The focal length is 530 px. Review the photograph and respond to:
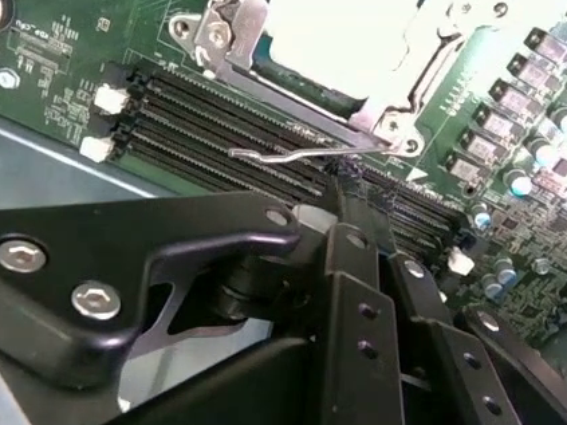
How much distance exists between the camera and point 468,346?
94mm

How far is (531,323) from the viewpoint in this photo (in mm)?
245

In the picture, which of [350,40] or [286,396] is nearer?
[286,396]

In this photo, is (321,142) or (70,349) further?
(321,142)

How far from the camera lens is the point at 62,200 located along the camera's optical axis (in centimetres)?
19.4

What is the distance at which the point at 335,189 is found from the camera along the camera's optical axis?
0.495 ft

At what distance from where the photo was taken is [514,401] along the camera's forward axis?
0.322 ft

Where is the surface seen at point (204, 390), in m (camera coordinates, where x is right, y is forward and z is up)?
(-0.011, 0.070, -0.024)

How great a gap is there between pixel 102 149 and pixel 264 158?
0.059 m

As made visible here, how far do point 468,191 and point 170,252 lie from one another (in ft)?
0.516

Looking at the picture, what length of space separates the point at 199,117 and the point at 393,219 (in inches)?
3.44

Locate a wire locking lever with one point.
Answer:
(275, 157)

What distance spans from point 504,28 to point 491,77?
0.017 metres

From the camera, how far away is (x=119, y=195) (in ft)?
0.691

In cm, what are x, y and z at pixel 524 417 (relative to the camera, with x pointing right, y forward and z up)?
(4.5, 9.6, -3.9)

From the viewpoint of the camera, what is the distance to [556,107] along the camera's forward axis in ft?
0.634

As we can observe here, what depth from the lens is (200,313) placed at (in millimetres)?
106

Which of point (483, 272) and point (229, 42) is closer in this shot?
point (229, 42)
